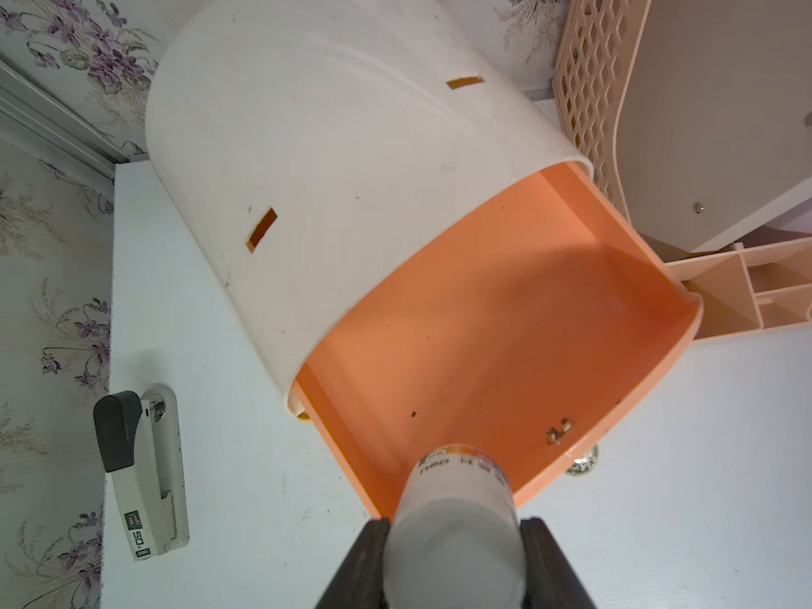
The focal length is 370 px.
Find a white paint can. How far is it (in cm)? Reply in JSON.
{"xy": [453, 566], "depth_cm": 7.6}
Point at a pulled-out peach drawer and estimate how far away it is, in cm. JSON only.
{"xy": [508, 320], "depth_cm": 21.6}
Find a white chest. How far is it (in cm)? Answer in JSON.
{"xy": [337, 172], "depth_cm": 15.8}
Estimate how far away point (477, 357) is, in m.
0.213
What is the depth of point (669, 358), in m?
0.146
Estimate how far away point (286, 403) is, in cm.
18.5
